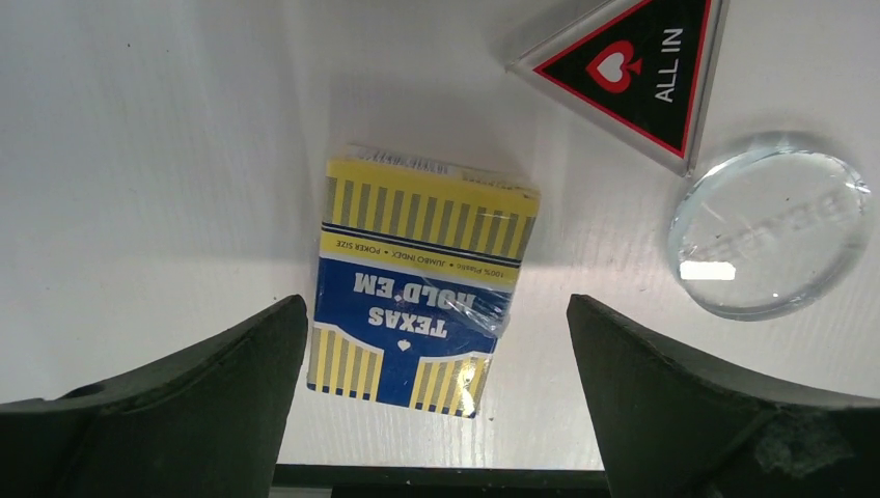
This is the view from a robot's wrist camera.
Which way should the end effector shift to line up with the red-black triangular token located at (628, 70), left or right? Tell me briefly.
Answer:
The red-black triangular token located at (628, 70)? right.
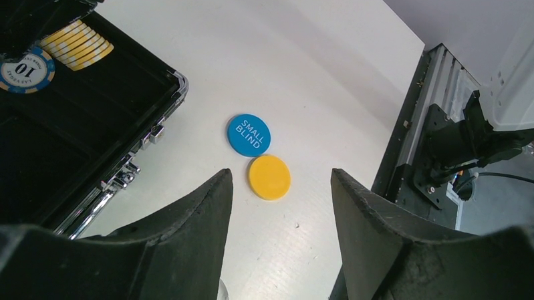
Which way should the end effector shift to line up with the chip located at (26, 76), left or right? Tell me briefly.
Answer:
The chip located at (26, 76)? left.
